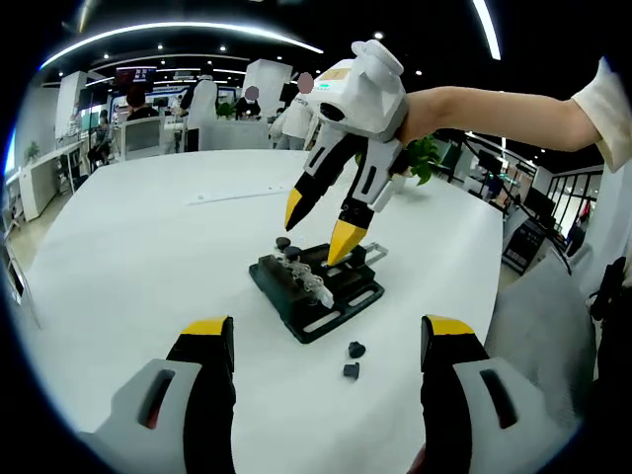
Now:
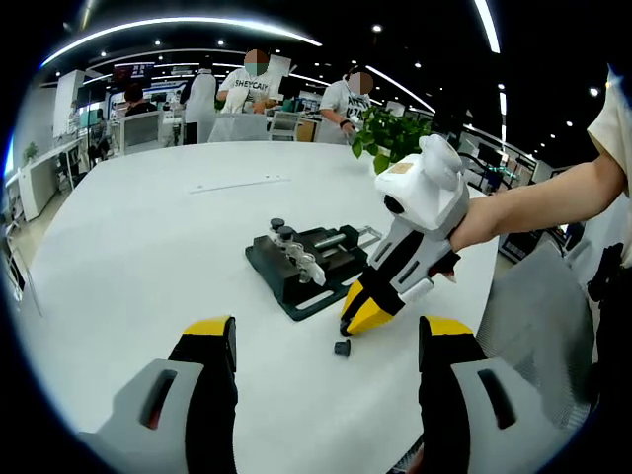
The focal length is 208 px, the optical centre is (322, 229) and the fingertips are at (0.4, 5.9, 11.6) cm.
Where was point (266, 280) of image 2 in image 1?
[272, 302]
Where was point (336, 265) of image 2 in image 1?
[343, 285]
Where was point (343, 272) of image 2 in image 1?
[350, 291]
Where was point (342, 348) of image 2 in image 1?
[351, 371]
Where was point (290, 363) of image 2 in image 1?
[298, 387]
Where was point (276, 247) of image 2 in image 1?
[281, 268]
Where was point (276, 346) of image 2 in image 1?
[282, 367]
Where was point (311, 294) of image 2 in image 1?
[318, 316]
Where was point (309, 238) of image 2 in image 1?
[315, 257]
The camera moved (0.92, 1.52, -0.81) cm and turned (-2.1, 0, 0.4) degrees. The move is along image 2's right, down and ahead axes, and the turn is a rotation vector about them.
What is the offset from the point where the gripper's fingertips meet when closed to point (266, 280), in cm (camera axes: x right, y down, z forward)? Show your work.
Same point in image 1: (272, 302)
Lens distortion: too large to triangulate
Depth by eye: about 24.6 cm
Right of the camera: about -7.0 cm
Down from the camera: about 6.4 cm
Offset = (right, down, depth) - fingertips = (-7.0, 6.4, 24.6) - (0.4, 5.9, 11.6) = (-7.4, 0.5, 13.0) cm
Between the fingers? no
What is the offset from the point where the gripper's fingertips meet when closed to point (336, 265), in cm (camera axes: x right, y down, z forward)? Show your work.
Same point in image 1: (343, 285)
Lens distortion: too large to triangulate
Depth by eye: about 27.0 cm
Right of the camera = (x - centre x) * depth / focal length = (336 - 322) * 27.0 / 208 = 1.8 cm
Down from the camera = (y - centre y) * depth / focal length = (265 - 229) * 27.0 / 208 = 4.7 cm
Offset = (right, down, depth) - fingertips = (1.8, 4.7, 27.0) - (0.4, 5.9, 11.6) = (1.4, -1.2, 15.4) cm
Between the fingers? no
